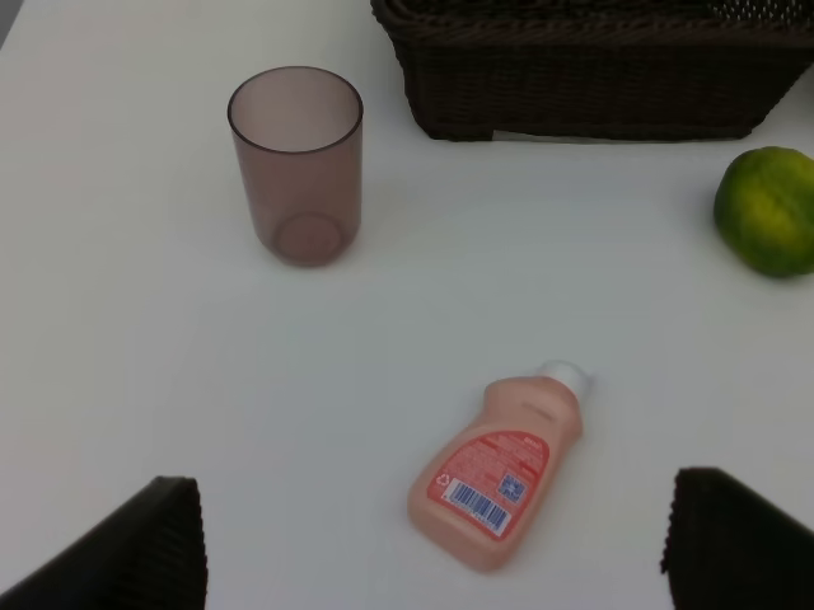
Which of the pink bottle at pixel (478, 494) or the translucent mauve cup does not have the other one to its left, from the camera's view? the translucent mauve cup
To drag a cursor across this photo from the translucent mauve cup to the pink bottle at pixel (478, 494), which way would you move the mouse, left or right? right
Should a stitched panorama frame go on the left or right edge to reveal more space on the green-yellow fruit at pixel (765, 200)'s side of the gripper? right
